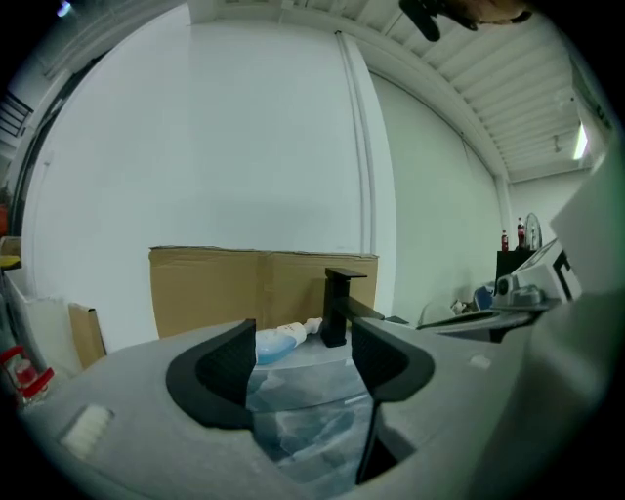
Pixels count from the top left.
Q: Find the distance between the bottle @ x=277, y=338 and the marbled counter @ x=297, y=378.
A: Estimated: 0.085 meters.
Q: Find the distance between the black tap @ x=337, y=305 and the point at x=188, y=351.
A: Estimated: 0.193 meters.
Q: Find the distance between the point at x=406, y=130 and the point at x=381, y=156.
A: Estimated: 0.764 meters.
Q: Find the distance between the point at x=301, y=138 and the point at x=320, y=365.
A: Estimated: 0.583 meters.
